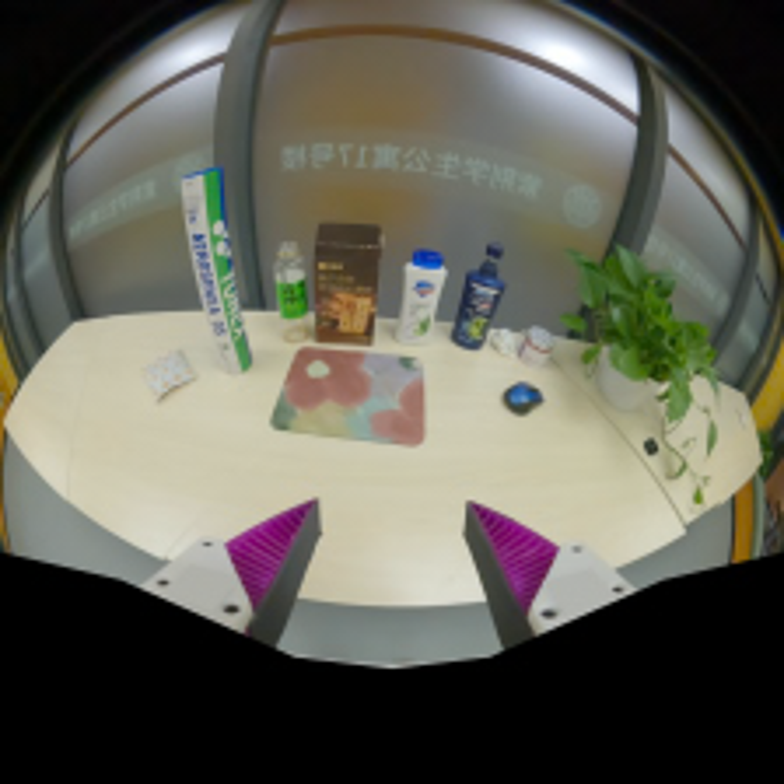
Operator: A curtain drawn sideways across the camera's view hides the mouse sooner than the shuttlecock tube. Was it drawn from the right or left?
Robot: right
Operator: If you traced a finger across the picture starting from its right side, would it hit the shuttlecock tube after the blue bottle at pixel (481,274)?
Robot: yes
Operator: To centre the mouse in the shot, which way should the camera pan, right or left?
Robot: right
Operator: If this photo were flipped top to bottom, which half would the potted plant appear in, left or right?
Robot: right
Operator: If paint floods the photo upward from the bottom, does the mouse stay clear of it longer than the shuttlecock tube?
Robot: no
